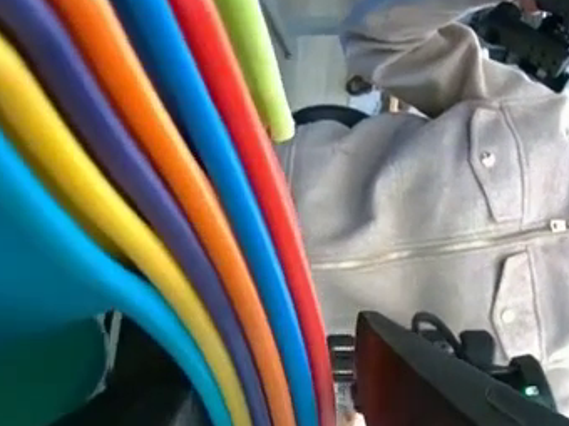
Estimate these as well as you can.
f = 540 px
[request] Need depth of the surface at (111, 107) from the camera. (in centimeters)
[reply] 6.1
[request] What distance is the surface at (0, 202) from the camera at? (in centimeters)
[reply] 6.2
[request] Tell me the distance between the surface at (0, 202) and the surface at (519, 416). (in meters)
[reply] 0.068
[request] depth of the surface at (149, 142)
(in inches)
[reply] 2.5
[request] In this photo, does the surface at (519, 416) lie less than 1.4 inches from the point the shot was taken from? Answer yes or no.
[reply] no
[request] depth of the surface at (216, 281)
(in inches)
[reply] 2.9
